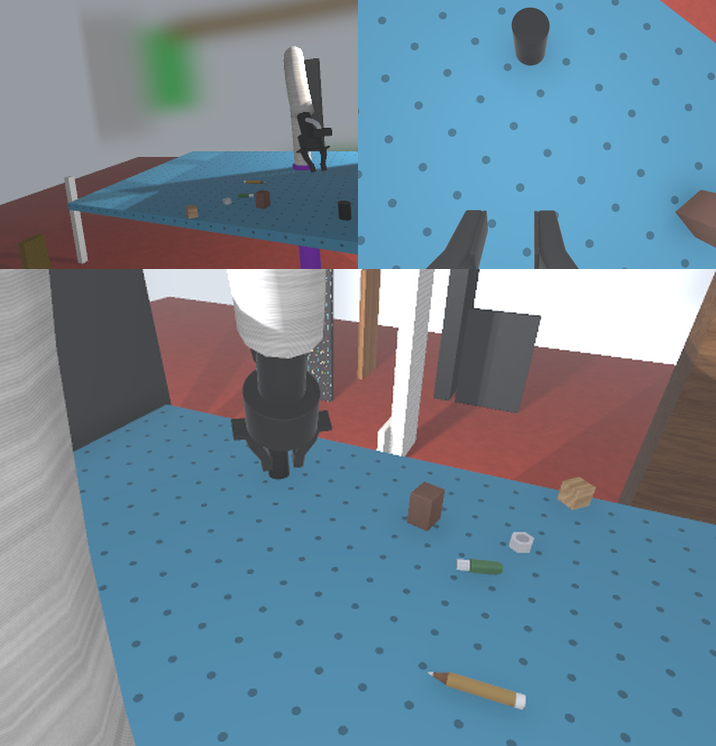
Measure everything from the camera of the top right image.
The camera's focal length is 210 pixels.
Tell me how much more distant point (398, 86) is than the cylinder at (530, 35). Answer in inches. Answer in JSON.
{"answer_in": 1.4}

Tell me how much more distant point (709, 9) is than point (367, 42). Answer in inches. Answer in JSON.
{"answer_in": 40.0}

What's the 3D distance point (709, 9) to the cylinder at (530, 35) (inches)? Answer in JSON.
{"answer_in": 63.2}

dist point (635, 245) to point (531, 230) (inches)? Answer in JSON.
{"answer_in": 4.1}

